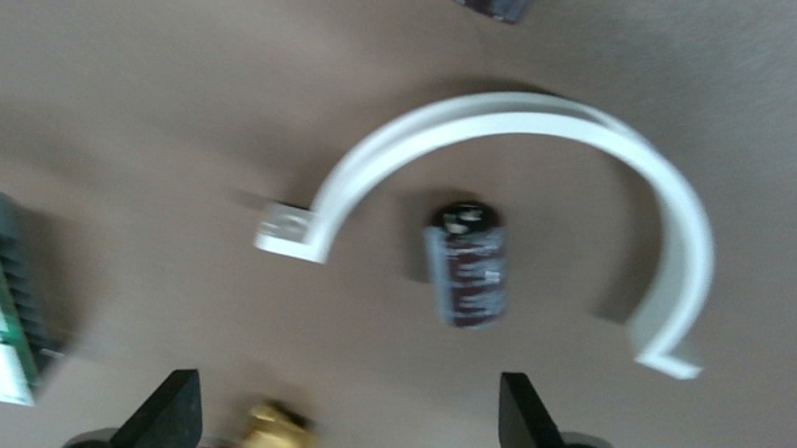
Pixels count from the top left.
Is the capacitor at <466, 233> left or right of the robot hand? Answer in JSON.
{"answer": "right"}
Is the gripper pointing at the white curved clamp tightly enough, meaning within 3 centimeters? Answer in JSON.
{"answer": false}
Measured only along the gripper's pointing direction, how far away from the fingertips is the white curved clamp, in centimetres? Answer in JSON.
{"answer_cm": 4.7}
